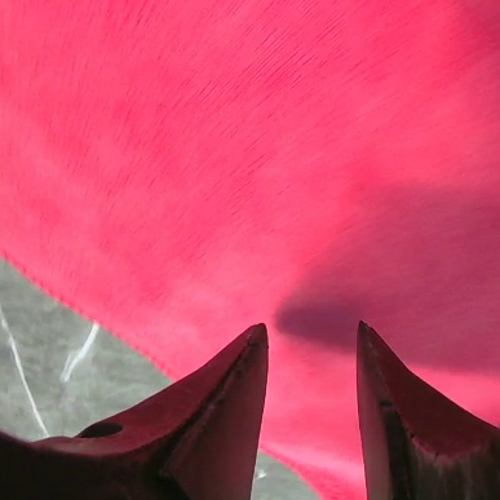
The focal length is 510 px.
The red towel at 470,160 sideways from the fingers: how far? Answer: Looks like 4 cm right.
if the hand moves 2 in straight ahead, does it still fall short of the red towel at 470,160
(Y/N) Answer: N
